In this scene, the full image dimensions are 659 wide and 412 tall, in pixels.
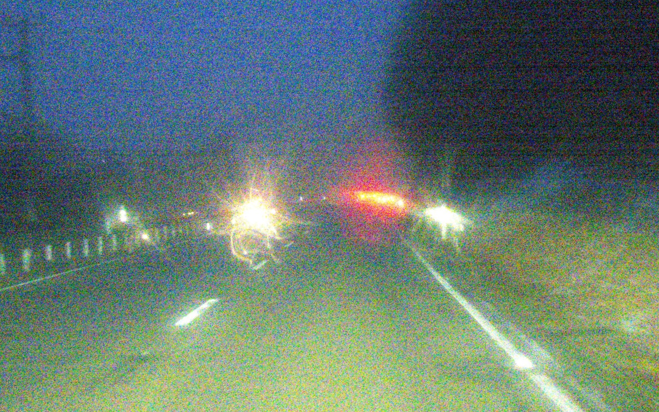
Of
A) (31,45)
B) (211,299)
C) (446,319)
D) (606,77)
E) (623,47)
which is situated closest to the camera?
(446,319)

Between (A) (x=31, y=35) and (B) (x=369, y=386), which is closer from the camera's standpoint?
(B) (x=369, y=386)

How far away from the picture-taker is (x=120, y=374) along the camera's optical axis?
11738 mm

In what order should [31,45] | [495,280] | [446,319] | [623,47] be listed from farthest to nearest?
1. [31,45]
2. [623,47]
3. [495,280]
4. [446,319]

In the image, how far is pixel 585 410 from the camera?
32.6 ft

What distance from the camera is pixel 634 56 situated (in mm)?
32101

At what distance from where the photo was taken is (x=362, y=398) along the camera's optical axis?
1051cm

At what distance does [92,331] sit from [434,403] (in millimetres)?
6041

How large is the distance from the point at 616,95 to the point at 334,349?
76.1ft

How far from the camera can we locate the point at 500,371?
12.2 meters

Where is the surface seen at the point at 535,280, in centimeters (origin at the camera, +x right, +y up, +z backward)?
(315, -113, -2146)

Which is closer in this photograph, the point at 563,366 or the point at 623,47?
the point at 563,366

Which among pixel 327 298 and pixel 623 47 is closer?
pixel 327 298

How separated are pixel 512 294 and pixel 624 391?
28.1 feet

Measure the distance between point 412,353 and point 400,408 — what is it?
347cm

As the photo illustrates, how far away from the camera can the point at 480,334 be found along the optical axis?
50.2 ft

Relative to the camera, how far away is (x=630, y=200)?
922 inches

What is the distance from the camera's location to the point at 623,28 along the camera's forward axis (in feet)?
105

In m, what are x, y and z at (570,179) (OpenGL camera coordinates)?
(6.06, 0.65, -35.38)

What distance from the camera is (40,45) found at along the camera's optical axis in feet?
128

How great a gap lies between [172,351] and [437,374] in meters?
2.86

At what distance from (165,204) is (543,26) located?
15117 mm

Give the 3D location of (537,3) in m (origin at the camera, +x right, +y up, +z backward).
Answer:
(7.00, 6.75, -47.35)
